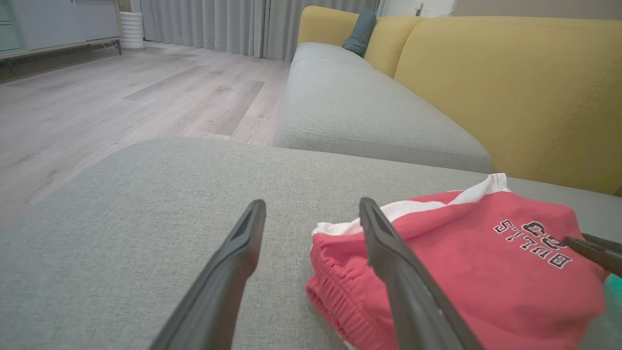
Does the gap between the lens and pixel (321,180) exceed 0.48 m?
no
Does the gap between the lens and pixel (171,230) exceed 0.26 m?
no
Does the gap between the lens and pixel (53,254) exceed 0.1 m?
yes
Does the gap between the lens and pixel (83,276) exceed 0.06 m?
yes
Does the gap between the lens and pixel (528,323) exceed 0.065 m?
yes
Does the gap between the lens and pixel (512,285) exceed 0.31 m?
no
